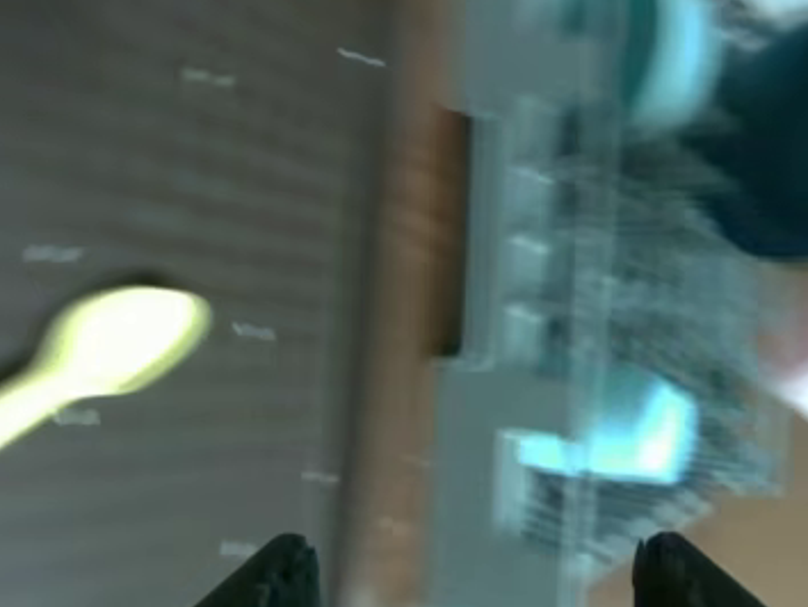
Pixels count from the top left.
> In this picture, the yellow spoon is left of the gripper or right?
left
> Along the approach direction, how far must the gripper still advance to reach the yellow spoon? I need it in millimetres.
172
